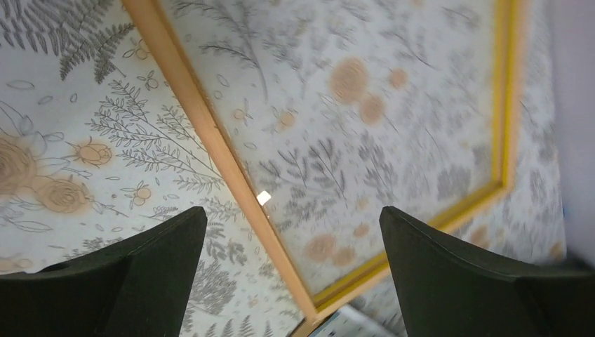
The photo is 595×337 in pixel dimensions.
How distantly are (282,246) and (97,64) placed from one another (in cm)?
21.8

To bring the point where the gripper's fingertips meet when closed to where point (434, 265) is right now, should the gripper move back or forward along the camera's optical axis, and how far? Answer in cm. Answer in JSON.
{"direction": "back", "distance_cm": 5.8}

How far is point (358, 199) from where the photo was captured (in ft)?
1.090

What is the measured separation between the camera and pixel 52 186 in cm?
20.9

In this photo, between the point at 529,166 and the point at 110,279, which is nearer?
the point at 110,279

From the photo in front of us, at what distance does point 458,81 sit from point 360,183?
0.152 m

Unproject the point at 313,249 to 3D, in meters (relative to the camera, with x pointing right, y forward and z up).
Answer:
(0.016, 0.335, -0.086)

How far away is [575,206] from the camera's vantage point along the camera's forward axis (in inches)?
21.12

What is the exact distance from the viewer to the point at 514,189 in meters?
0.458

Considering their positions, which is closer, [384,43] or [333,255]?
[384,43]

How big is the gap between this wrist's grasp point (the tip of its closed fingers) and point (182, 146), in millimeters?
129

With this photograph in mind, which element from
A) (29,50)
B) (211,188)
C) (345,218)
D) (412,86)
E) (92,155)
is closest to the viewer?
(29,50)

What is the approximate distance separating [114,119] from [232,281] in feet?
0.621

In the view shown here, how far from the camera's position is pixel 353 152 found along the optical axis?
0.997 feet

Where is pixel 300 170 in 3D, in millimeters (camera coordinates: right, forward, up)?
(2, 287, 2)

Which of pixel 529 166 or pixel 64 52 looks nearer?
pixel 64 52

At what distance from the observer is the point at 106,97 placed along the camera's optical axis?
20.1 centimetres

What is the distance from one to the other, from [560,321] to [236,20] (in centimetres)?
22.9

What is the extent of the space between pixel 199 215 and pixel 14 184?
0.519 ft

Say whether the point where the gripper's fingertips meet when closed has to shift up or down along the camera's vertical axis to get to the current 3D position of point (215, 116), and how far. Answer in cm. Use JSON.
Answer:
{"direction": "up", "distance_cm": 6.2}

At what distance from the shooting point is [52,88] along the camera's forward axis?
0.188 m

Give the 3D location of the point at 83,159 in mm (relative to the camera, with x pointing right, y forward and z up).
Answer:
(-152, 210, 9)

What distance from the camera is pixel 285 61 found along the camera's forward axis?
240mm

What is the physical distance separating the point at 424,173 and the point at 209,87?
10.33 inches

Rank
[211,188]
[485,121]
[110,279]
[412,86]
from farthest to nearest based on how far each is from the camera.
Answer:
[485,121], [412,86], [211,188], [110,279]

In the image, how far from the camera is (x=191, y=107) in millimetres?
214

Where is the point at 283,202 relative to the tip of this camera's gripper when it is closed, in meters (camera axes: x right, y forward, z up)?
(-0.013, 0.144, -0.011)
